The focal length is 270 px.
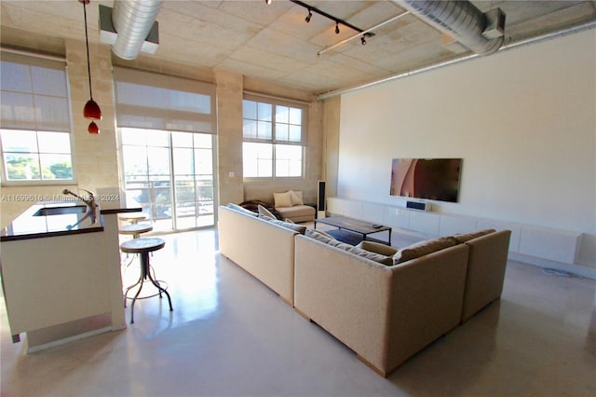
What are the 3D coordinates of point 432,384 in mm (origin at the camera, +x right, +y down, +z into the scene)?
(870, 1201, 1754)

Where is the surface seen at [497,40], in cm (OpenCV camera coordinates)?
(239, -189, 325)

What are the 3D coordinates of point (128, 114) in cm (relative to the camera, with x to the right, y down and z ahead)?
(-292, -146, 469)

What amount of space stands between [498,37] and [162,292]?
15.8 ft

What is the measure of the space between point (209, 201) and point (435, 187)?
4520 millimetres

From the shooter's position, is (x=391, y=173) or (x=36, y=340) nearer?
(x=36, y=340)

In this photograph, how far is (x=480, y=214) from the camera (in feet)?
14.7

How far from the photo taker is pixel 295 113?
6898 mm

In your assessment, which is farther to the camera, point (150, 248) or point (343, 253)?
point (150, 248)

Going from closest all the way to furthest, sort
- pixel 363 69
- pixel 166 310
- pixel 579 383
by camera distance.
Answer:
pixel 579 383 < pixel 166 310 < pixel 363 69

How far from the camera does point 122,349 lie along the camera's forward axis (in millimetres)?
2029

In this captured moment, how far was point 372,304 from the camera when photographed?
1804mm

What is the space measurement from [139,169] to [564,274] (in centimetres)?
677

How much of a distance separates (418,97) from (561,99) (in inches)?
82.3

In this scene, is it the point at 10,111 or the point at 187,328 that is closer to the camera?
the point at 187,328

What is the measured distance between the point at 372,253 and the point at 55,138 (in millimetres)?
5069

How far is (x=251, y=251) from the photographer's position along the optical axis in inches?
126

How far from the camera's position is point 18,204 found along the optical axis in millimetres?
3996

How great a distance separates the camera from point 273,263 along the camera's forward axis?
283 cm

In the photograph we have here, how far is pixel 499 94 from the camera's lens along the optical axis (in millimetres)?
4145

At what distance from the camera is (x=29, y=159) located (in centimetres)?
411

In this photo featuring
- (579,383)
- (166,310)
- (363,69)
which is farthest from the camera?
(363,69)

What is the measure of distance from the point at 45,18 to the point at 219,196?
357cm
